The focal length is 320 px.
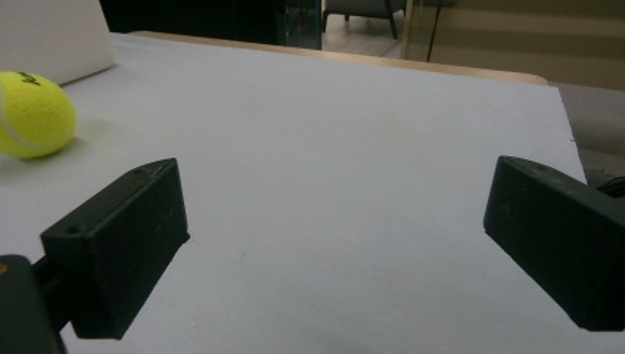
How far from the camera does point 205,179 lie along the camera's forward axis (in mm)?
232

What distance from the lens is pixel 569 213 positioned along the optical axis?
6.9 cm

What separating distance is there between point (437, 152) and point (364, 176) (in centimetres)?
6.4

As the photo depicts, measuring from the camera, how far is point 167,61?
0.47 metres

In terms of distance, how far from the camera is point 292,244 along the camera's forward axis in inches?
7.11

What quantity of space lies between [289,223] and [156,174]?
4.72 inches

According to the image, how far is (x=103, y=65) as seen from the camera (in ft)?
1.41

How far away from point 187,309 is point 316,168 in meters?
0.13

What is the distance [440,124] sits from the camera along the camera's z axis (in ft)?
0.93

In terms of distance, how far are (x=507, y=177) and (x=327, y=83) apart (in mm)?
311

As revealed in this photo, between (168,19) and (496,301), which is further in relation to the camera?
(168,19)

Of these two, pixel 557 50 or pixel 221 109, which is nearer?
pixel 221 109

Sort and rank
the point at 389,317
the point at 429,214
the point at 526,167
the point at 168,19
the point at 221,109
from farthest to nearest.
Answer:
the point at 168,19
the point at 221,109
the point at 429,214
the point at 389,317
the point at 526,167

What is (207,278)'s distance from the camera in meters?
0.17

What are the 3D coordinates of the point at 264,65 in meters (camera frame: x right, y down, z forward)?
(-0.064, -0.151, 0.436)

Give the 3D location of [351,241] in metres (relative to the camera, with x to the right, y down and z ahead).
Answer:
(0.022, 0.036, 0.181)

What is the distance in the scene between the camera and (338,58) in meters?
0.49

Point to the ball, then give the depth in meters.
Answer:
(34, 114), 0.234 meters
